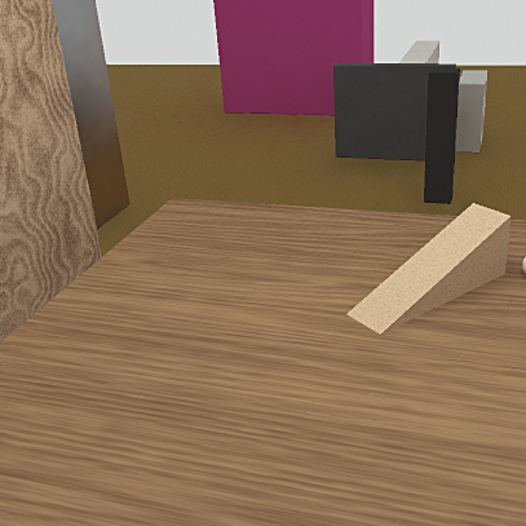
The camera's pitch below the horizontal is 26°.
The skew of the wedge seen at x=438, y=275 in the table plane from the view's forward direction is 58°.
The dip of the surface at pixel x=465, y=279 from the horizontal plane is 90°.
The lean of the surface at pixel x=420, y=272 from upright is 70°.
